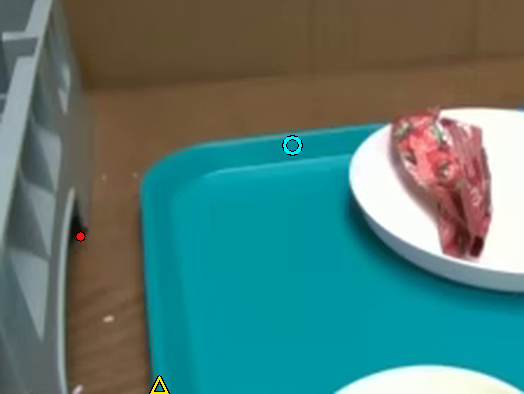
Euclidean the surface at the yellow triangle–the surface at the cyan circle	21.2 centimetres.
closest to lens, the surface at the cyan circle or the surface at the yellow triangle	The surface at the yellow triangle.
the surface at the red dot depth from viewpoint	44.7 centimetres.
